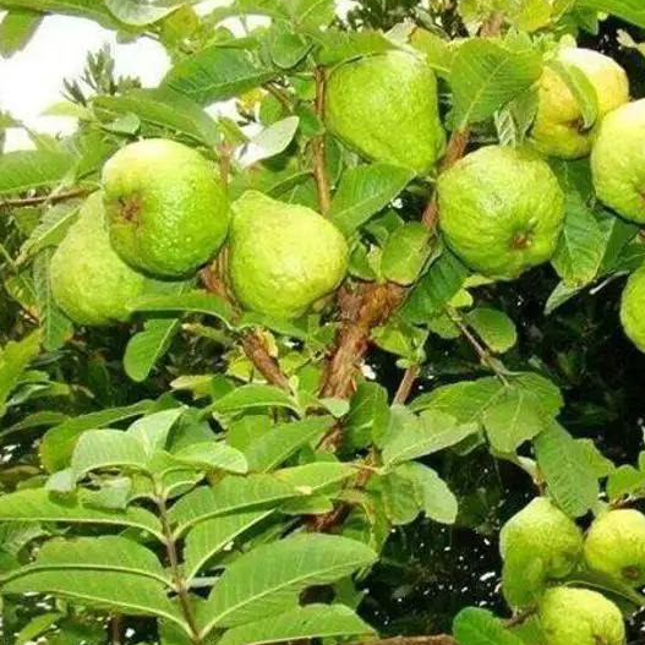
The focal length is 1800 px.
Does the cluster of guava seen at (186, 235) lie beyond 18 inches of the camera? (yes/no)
Yes.
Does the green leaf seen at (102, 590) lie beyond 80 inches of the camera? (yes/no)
No.
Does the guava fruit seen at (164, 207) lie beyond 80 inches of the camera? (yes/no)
No.
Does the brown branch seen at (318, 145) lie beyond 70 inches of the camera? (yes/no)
No.
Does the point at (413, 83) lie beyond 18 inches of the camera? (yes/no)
Yes.
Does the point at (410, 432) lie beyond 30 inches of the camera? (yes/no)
Yes.
